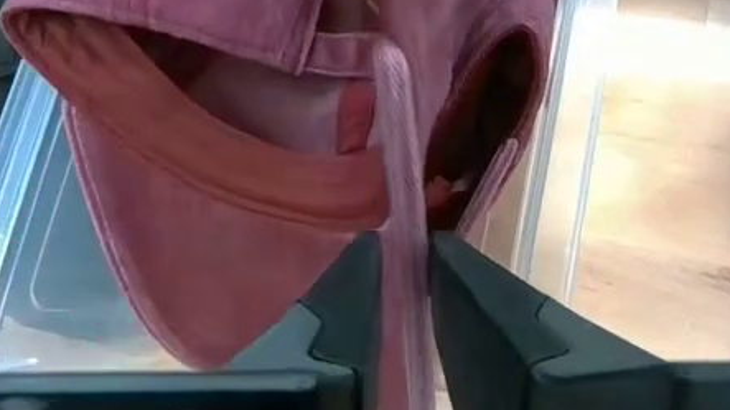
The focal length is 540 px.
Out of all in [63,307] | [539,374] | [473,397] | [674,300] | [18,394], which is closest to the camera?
[18,394]

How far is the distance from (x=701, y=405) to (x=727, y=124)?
0.893ft

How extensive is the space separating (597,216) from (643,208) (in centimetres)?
2.2

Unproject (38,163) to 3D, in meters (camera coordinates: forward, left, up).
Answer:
(0.197, 0.121, 0.015)

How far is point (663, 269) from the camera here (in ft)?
0.839

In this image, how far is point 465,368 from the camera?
8.5 centimetres

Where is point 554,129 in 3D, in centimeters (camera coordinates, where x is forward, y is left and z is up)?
(14.3, -5.1, 2.0)

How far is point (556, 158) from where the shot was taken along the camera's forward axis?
14.4cm

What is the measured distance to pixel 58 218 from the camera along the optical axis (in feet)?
0.691

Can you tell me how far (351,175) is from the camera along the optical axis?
0.400 ft

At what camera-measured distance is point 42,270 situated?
20.8cm

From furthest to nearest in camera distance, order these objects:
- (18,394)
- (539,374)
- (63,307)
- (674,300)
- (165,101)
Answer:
(674,300) → (63,307) → (165,101) → (539,374) → (18,394)

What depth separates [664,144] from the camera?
263mm

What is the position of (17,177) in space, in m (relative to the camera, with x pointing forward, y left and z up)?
(0.195, 0.128, 0.010)

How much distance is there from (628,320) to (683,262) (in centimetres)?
3.7

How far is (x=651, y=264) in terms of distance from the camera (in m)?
0.258

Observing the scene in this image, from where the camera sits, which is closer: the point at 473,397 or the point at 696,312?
the point at 473,397

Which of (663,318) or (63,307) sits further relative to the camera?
(663,318)

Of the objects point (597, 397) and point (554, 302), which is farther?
point (554, 302)

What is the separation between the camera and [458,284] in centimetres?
8.5

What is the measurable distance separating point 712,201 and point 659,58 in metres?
0.076

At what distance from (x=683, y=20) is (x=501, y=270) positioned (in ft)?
0.833
